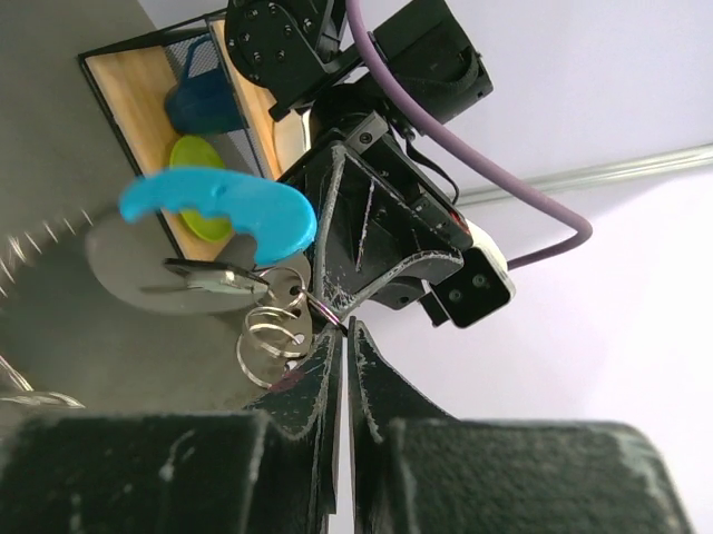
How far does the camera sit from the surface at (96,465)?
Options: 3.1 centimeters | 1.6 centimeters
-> 3.1 centimeters
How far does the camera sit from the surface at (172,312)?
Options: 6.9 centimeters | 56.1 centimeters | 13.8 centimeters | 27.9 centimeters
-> 56.1 centimeters
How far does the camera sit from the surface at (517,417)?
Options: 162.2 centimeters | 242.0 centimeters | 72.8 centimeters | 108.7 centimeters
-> 72.8 centimeters
